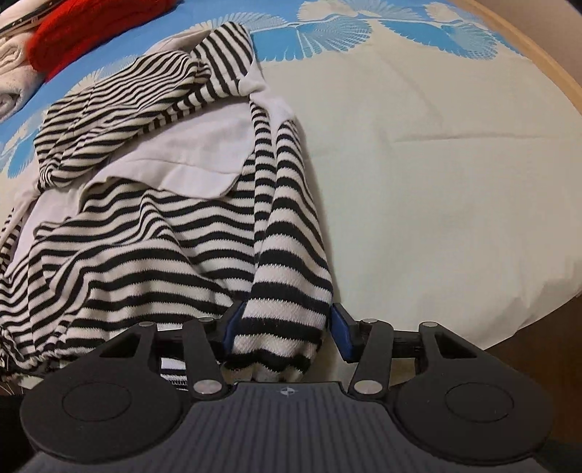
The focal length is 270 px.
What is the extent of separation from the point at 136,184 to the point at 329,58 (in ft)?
0.975

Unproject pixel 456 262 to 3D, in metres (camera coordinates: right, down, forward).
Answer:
(0.131, 0.013, 0.186)

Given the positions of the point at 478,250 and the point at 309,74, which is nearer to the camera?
the point at 478,250

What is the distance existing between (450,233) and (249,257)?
0.161 m

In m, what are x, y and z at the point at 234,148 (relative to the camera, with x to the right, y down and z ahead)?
(-0.051, -0.089, 0.235)

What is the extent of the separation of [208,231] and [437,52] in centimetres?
44.0

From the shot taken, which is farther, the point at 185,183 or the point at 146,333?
the point at 185,183

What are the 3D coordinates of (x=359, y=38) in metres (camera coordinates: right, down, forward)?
(0.111, -0.333, 0.333)

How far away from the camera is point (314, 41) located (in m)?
0.337

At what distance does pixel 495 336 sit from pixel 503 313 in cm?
2.0

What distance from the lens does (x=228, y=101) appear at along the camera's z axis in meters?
0.274

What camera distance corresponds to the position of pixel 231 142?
0.239m

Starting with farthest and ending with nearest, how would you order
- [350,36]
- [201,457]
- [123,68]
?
[123,68] > [350,36] > [201,457]

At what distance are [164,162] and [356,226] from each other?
0.181m

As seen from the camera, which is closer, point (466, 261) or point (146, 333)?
point (146, 333)

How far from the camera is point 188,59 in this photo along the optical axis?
0.890 feet

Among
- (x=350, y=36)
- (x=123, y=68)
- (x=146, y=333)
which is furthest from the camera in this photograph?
(x=123, y=68)

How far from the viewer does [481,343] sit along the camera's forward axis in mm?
160

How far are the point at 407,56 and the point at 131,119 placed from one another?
0.384 meters

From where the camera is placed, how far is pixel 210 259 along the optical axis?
7.42 inches

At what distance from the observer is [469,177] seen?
0.215 meters

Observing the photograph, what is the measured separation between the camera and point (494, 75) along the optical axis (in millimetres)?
282

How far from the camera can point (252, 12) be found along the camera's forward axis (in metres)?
0.428
